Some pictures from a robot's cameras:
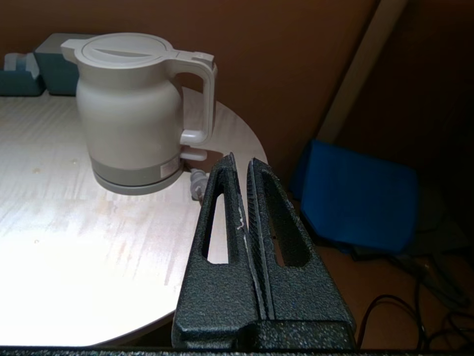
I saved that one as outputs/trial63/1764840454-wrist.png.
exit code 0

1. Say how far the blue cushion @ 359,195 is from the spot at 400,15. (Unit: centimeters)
approximately 39.5 cm
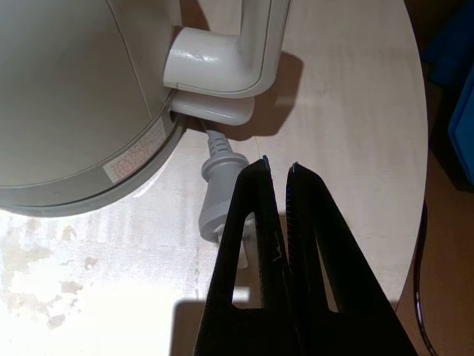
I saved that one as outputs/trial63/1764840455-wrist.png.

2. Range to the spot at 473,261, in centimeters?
approximately 52.5 cm
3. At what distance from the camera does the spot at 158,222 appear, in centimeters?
approximately 22.9 cm
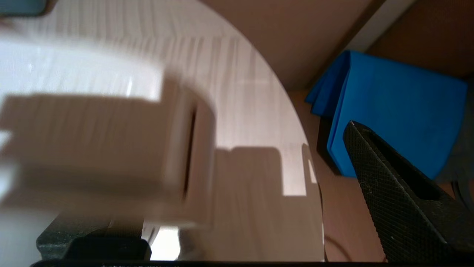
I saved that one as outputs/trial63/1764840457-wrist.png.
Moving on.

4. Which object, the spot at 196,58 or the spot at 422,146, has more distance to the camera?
the spot at 422,146
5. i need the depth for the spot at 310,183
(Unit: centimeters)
approximately 21.5 cm
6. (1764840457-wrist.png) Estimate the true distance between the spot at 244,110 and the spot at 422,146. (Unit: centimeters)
approximately 46.1 cm
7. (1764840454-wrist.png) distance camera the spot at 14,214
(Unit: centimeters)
approximately 40.2 cm
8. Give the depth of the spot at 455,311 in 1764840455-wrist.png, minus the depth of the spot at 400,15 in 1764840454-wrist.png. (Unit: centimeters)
-17.2 cm
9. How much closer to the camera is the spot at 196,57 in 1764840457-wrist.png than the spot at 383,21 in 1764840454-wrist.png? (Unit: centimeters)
44.2 cm
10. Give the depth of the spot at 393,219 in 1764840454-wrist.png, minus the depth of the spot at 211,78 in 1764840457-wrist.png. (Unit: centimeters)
53.2 cm
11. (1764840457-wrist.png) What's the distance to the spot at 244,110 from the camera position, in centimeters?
approximately 23.4 cm
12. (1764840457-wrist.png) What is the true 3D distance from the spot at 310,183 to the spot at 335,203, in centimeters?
approximately 34.3 cm
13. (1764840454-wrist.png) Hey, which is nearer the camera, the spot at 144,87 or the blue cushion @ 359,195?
the spot at 144,87
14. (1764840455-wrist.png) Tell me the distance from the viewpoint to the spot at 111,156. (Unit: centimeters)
approximately 19.4 cm
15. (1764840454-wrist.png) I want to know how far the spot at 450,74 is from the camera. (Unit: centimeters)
approximately 73.3 cm
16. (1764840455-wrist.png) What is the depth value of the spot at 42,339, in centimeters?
approximately 20.8 cm
